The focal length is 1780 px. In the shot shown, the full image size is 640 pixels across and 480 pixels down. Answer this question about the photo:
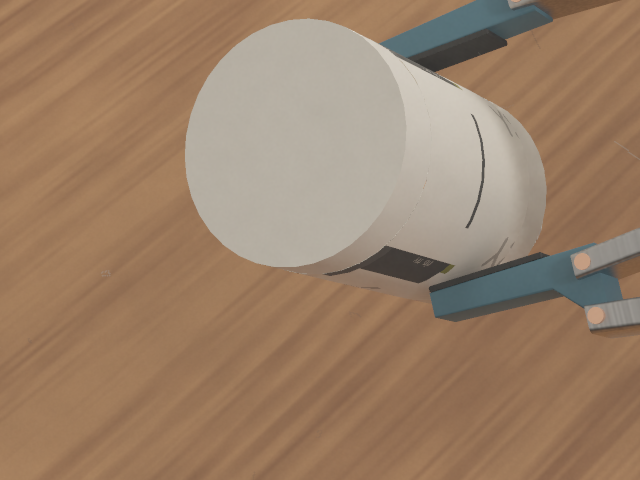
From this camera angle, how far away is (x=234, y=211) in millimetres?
458

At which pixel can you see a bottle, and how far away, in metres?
(358,164), 0.443 metres

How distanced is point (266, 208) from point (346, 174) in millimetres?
24

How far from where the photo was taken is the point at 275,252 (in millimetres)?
451

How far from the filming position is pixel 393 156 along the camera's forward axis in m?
0.438

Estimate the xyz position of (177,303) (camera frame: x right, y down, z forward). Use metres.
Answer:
(-0.055, 0.025, 0.692)

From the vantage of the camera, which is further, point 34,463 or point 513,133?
point 34,463

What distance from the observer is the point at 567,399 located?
2.194 ft

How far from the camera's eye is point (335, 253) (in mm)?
443

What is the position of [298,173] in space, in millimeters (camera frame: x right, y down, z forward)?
(-5, -17, 450)

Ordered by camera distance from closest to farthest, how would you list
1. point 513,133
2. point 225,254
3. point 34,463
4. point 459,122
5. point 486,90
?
point 459,122 < point 513,133 < point 34,463 < point 225,254 < point 486,90

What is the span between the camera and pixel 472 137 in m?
0.476

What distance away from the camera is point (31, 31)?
0.778 meters

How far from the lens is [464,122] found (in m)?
0.475

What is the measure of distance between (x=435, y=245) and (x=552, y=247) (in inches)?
9.71

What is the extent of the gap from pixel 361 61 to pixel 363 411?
24.4 centimetres

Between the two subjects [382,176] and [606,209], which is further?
[606,209]

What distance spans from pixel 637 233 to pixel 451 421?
0.208 m
